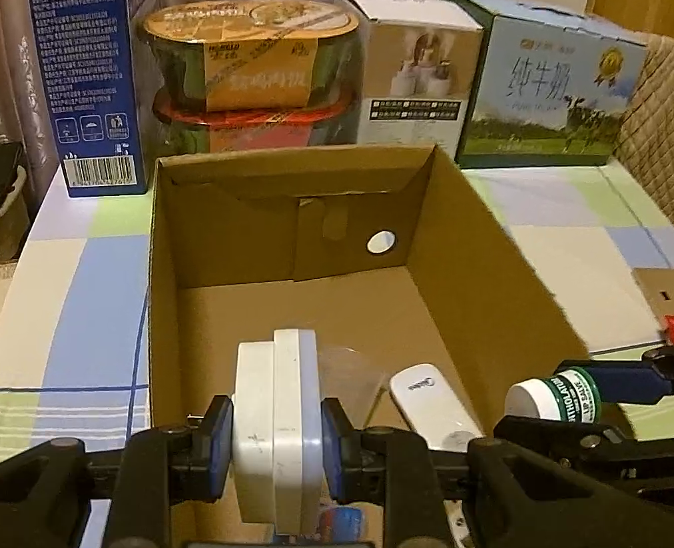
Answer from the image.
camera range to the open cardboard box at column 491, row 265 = 32.1 cm
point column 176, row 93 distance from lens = 43.5 cm
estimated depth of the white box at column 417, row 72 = 49.4 cm
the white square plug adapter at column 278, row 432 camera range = 12.2 cm
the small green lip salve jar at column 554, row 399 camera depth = 18.1 cm
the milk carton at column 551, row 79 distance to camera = 53.1 cm
